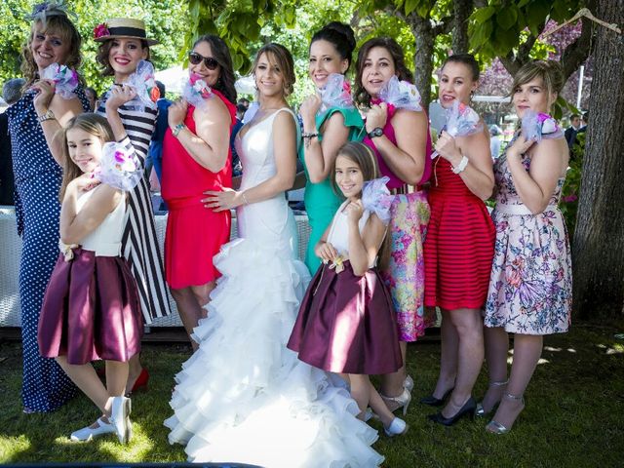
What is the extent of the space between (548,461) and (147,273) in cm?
229

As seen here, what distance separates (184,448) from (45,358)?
1049mm

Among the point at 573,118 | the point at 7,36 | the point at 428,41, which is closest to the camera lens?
the point at 428,41

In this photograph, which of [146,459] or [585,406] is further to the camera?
[585,406]

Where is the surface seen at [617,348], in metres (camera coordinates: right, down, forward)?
(2.37, 0.89, 4.86)

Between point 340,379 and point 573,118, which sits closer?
point 340,379

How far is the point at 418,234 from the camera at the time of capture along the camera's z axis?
3275mm

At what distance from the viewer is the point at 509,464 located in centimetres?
313

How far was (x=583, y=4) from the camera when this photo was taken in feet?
17.0

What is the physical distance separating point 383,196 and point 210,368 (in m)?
1.23

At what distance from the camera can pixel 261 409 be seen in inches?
118

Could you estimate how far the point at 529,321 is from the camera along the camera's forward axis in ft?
10.6

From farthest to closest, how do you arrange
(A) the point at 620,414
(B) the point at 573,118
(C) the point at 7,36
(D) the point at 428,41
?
(C) the point at 7,36
(B) the point at 573,118
(D) the point at 428,41
(A) the point at 620,414

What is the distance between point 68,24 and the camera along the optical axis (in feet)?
11.2

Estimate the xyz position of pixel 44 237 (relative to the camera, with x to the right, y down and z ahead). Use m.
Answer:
(-1.48, 0.02, 3.45)

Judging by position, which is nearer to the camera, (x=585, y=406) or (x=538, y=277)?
(x=538, y=277)

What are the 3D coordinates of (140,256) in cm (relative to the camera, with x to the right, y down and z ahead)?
(-91, 12, 333)

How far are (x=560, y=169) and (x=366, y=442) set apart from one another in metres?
1.64

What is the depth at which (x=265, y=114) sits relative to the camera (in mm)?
3270

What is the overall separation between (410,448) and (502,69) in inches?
1049

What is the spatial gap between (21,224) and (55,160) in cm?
55

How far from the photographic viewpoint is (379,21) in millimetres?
9227

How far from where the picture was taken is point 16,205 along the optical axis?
377 centimetres
